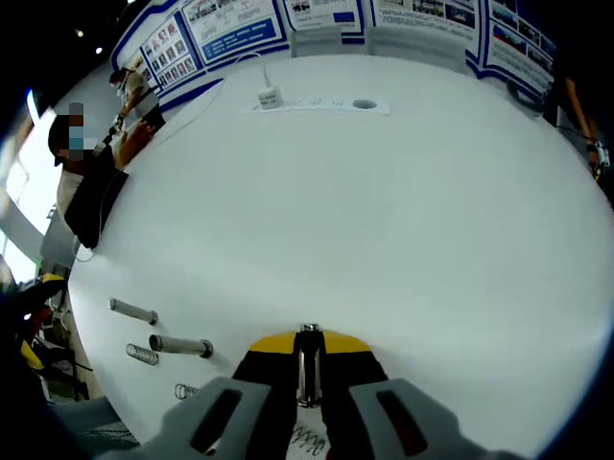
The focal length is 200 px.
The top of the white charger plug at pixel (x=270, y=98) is 4 cm above the tabletop.
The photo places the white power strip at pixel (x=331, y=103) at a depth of 29 cm.
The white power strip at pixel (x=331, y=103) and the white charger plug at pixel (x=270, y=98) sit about 11 cm from each other.
